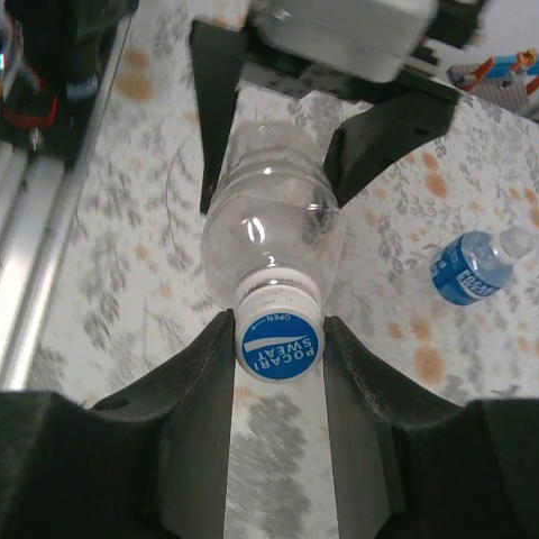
Prompt: If this photo were printed on thin paper, held up to a light and viewed from the back, on which side would the blue-labelled bottle at (475, 267) be: left or right?
Response: Left.

Prompt: Packing a shelf left to right in the order shown in the photo, does the blue-labelled bottle at (475, 267) go in after or before the cap at (280, 344)?
Response: After.

Prompt: If depth keying removed only the more distant of the cap at (280, 344) and the blue-labelled bottle at (475, 267), would the blue-labelled bottle at (475, 267) disappear from the picture?
Response: Yes.

